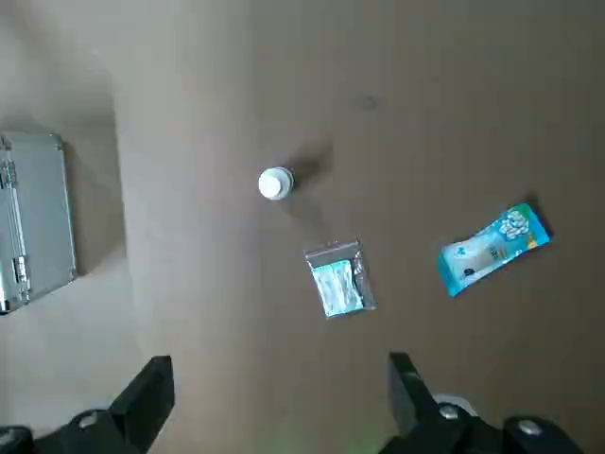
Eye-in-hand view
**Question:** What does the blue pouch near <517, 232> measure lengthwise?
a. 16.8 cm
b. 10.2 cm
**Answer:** a

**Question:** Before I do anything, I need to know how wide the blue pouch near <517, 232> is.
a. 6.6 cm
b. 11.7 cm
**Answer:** a

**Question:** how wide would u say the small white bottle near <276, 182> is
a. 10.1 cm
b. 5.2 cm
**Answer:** b

